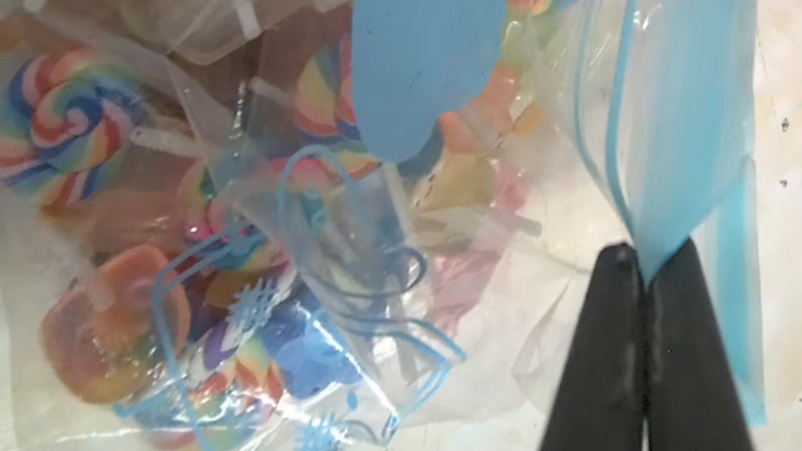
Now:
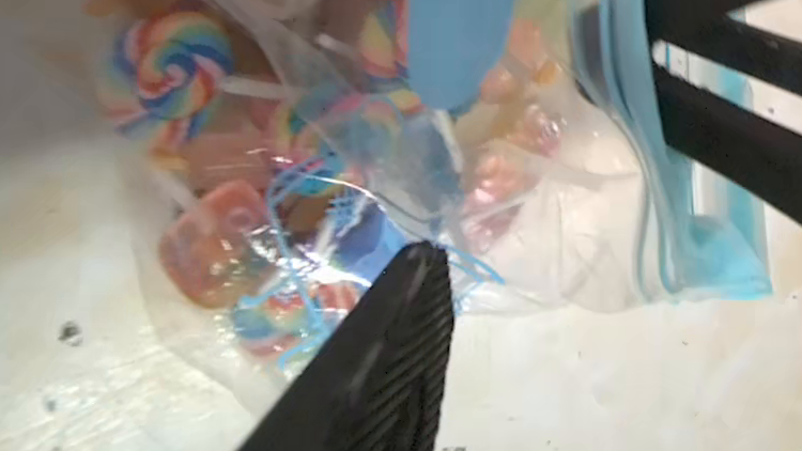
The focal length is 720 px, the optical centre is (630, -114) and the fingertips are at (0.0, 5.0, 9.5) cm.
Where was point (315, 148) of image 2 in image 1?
[232, 220]
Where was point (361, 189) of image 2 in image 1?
[286, 269]
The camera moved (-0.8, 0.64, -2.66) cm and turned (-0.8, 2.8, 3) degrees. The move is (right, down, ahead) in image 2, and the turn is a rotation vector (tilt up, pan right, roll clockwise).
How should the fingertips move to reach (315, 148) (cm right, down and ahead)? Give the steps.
Same point in image 1: (232, 220)
Lens distortion: small
Corrected for the turn = (232, 220) rotated by (0.8, -2.8, -3) degrees = (206, 239)
Parallax in x = 206 - 315 = -109 px
Pixels from centre = 206 - 630 = -424 px
Depth = (focal length × move right - pixels from centre × move ahead) / parallax = (720 × (-0.8) - (-424) × (-2.66)) / (-109) = (-576 - 1127.84) / (-109) = -1703.84 / (-109) = 15.6 cm
Right of the camera ≈ -6.9 cm
Down from the camera ≈ 5.4 cm
Offset = (right, down, depth) - fingertips = (-6.9, 5.4, 15.6) - (0.0, 5.0, 9.5) = (-6.9, 0.4, 6.1) cm
Is that point where the fingertips would close? no
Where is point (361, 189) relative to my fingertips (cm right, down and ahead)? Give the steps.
Same point in image 1: (286, 269)
Lens distortion: small
Corrected for the turn = (286, 269) rotated by (0.8, -2.8, -3) degrees = (265, 284)
Parallax in x = 265 - 361 = -96 px
Pixels from centre = 265 - 630 = -365 px
Depth = (focal length × move right - pixels from centre × move ahead) / parallax = (720 × (-0.8) - (-365) × (-2.66)) / (-96) = (-576 - 970.9) / (-96) = -1546.9 / (-96) = 16.1 cm
Right of the camera ≈ -6.0 cm
Down from the camera ≈ 6.4 cm
Offset = (right, down, depth) - fingertips = (-6.0, 6.4, 16.1) - (0.0, 5.0, 9.5) = (-6.0, 1.4, 6.6) cm
Is that point where the fingertips would close? no
